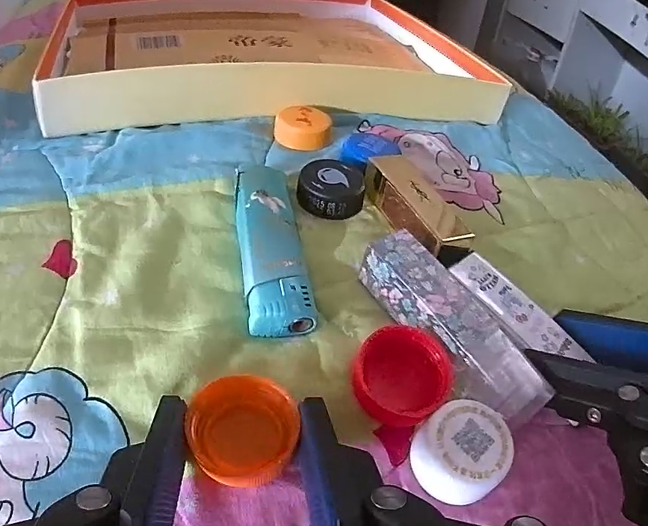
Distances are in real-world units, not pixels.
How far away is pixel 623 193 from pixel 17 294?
37.7cm

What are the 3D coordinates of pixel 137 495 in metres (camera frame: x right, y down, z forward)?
(-0.034, 0.044, 0.074)

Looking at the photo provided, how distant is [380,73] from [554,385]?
194 millimetres

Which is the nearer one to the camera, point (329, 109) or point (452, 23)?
point (329, 109)

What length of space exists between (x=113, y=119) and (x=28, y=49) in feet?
0.584

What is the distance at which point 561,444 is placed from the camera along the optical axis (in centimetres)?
13.7

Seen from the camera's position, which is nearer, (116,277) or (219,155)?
(116,277)

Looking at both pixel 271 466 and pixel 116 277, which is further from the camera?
pixel 116 277

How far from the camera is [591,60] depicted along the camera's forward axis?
126.9 cm

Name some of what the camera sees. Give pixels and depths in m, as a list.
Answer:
- lighter (273, 250): 0.162 m
- tray (269, 108): 0.245 m

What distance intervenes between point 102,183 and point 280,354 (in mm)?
113

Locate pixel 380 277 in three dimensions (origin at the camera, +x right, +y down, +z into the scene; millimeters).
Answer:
(20, 5, 163)

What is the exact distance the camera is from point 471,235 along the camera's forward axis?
0.181 meters

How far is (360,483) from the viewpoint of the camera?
87mm

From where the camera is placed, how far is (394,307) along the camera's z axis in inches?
6.32

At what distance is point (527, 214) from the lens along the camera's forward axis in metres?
0.233

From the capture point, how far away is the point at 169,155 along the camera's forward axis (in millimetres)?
204

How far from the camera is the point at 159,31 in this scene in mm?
335
